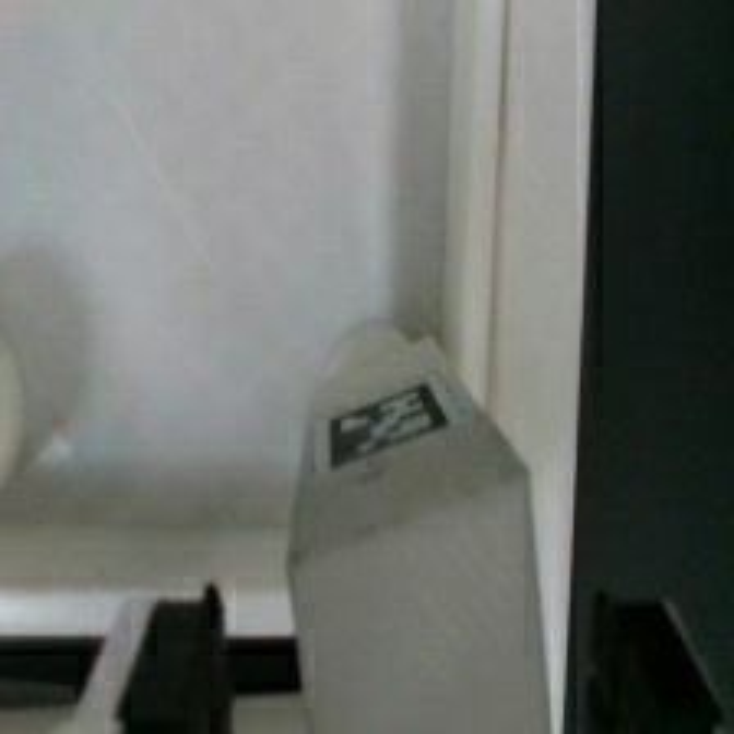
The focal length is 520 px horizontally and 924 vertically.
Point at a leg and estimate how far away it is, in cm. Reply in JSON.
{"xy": [421, 545], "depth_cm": 6.5}
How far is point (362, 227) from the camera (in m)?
0.143
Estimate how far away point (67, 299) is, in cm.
13.8
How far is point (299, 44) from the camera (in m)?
0.137
